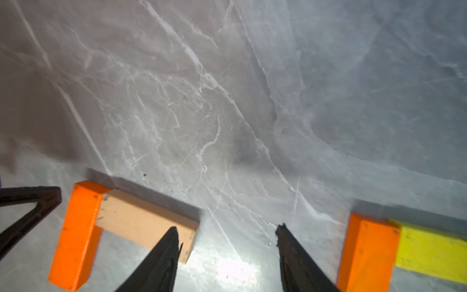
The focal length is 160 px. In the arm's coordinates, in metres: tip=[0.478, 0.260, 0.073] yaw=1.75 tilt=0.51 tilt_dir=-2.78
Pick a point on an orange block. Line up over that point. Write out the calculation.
Orange block: at (372, 239)
Going straight down, the gripper lands at: (235, 204)
Gap right in the picture ≈ 0.105 m
Gap up in the picture ≈ -0.017 m
Picture right, in the arm's axes = (cos(yaw), sin(yaw)) = (cos(1.75), sin(1.75)) = (-0.178, 0.984)
Picture up, in the arm's axes = (-sin(yaw), cos(yaw)) = (-0.984, -0.178)
Move = gap right × picture right + gap up × picture up = 0.105 × (-0.178, 0.984) + (-0.017) × (-0.984, -0.178) = (-0.002, 0.106) m
New position = tip + move = (0.478, 0.260) + (-0.002, 0.106) = (0.476, 0.366) m
Distance to move = √((-0.002)² + 0.106²) = 0.106 m
Already lined up (within 0.02 m)? 0.106 ≥ 0.02, so no
